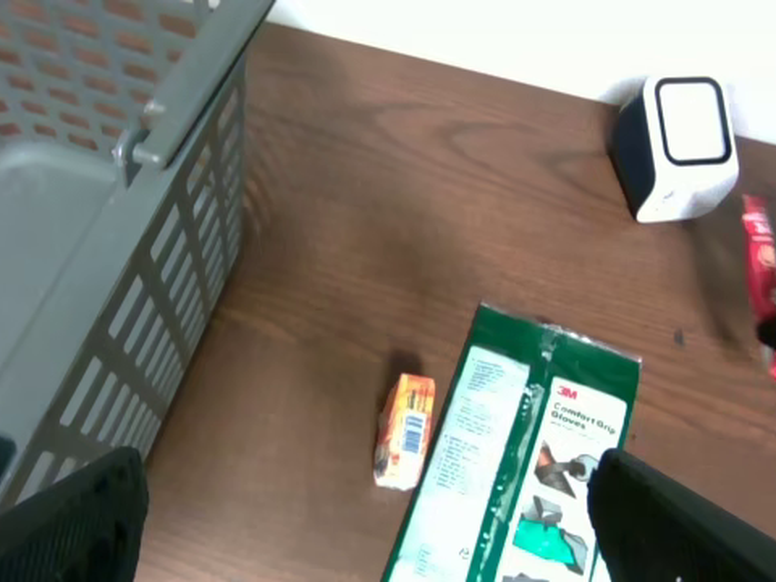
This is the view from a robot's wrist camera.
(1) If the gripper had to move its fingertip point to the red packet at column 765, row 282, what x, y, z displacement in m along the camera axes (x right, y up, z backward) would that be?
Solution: (0.315, 0.040, -0.310)
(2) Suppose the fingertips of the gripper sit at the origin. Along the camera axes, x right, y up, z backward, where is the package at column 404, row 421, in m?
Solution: (0.030, -0.057, -0.268)
